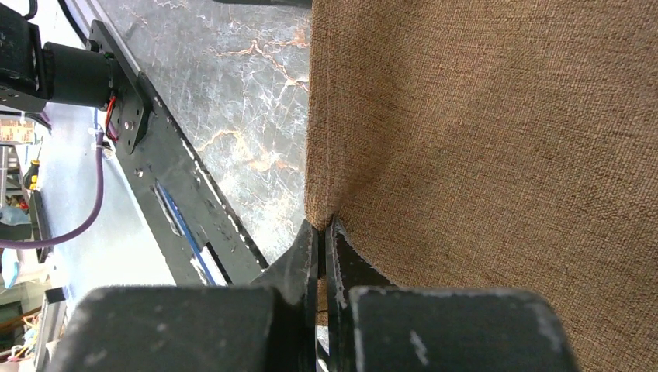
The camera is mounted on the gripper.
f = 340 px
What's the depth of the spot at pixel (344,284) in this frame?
The distance between the lens and the spot at pixel (344,284) is 3.1 in.
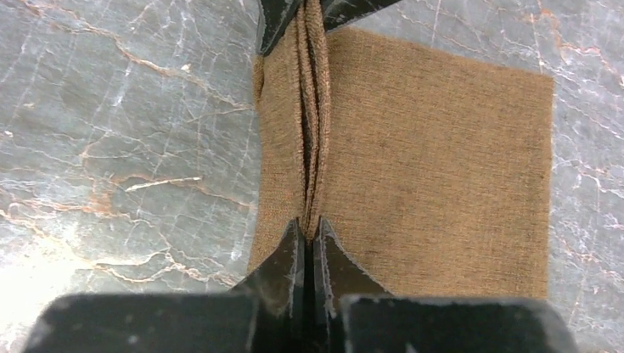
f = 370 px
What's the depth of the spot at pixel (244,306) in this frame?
The distance between the lens and the spot at pixel (244,306) is 1.3 in.
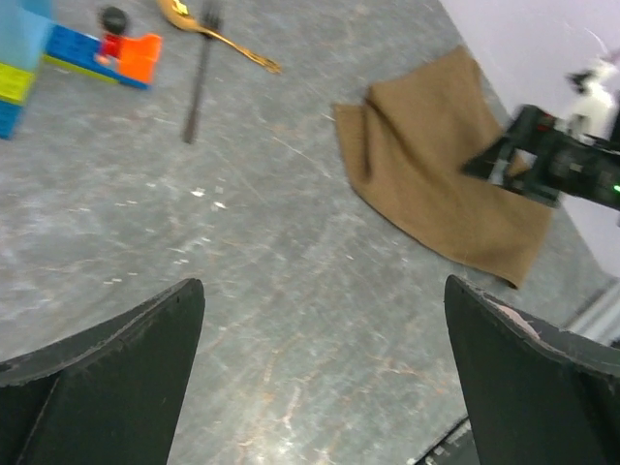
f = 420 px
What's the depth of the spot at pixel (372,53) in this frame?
The distance between the lens and the spot at pixel (372,53) is 25.4 in.
